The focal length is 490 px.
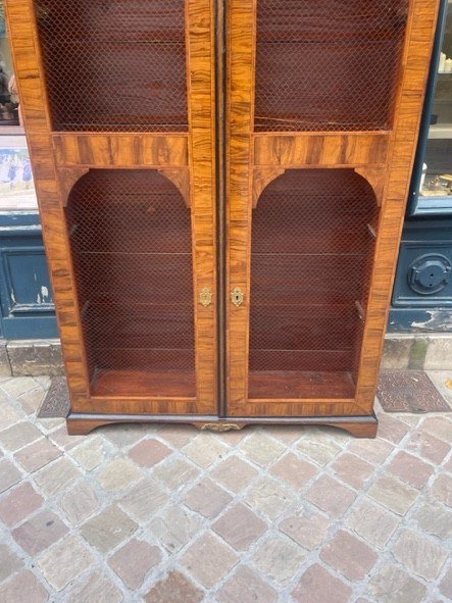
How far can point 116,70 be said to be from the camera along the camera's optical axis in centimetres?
208

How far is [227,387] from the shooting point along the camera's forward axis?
8.12 feet

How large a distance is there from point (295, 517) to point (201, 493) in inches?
17.0

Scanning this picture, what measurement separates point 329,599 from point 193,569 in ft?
1.70

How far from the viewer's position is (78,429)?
2.57m

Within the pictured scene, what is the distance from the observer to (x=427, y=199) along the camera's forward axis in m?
2.76

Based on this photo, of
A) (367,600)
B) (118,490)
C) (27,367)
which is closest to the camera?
(367,600)

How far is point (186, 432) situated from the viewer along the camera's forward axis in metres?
2.61

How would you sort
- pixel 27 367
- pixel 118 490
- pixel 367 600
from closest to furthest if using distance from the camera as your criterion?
pixel 367 600, pixel 118 490, pixel 27 367

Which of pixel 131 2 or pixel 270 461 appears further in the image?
pixel 270 461

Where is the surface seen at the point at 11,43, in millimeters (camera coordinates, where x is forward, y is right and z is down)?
(1807, -800, -964)

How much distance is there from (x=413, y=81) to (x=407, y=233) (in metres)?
1.10

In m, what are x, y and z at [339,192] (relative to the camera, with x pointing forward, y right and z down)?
(2.40, 0.55, -0.54)

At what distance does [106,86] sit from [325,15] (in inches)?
37.8

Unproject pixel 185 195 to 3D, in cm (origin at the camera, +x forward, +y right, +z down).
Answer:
(204, -17, -44)

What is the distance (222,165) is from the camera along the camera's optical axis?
1995 mm

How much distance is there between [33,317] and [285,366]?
5.01 feet

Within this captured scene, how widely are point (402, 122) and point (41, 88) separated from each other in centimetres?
140

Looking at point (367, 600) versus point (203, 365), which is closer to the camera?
point (367, 600)

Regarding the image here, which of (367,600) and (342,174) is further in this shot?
(342,174)

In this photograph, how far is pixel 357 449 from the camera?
8.20ft

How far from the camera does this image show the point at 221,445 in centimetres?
252

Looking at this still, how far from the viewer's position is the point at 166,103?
83.4 inches
